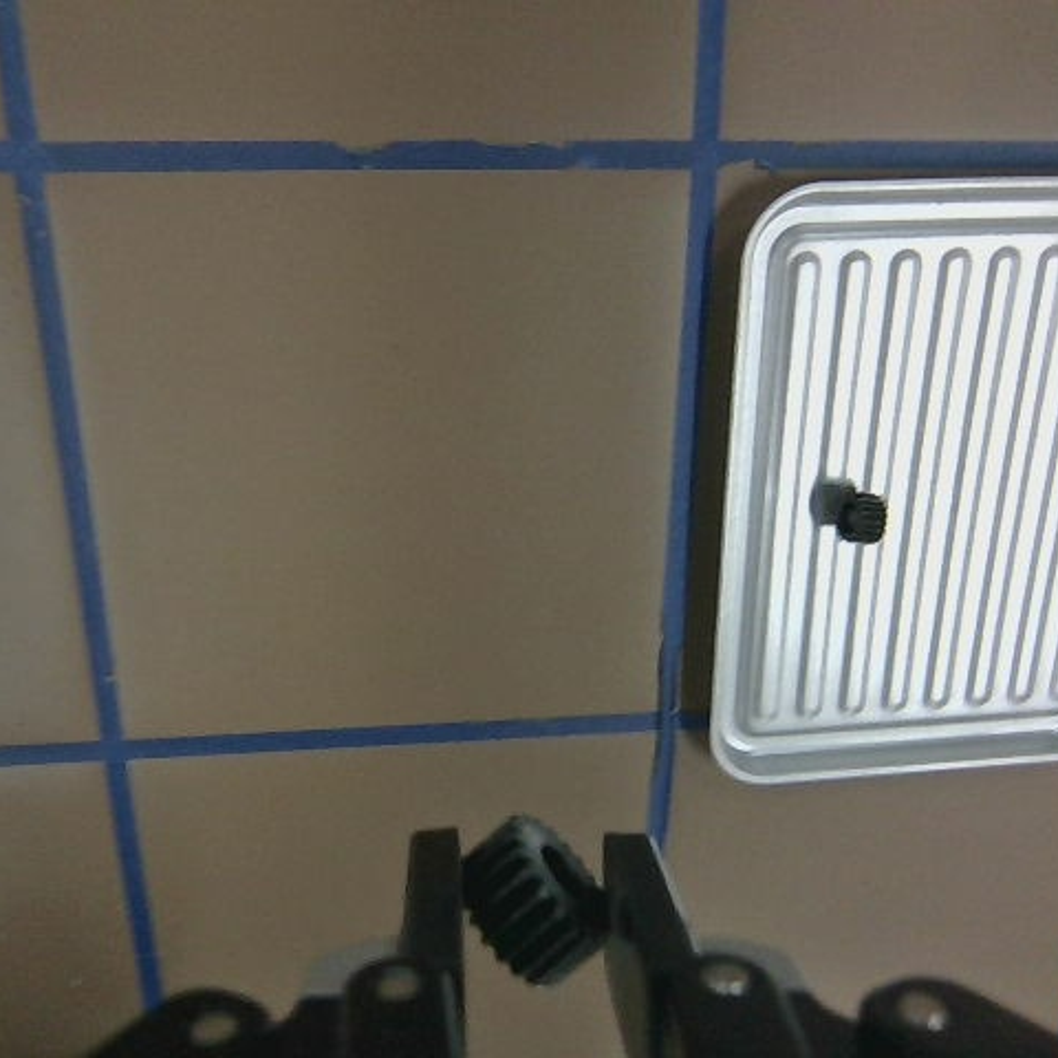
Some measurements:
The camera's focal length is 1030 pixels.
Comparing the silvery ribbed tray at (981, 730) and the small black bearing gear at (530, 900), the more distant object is the silvery ribbed tray.
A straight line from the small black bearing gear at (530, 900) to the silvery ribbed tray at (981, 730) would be sixteen inches long.
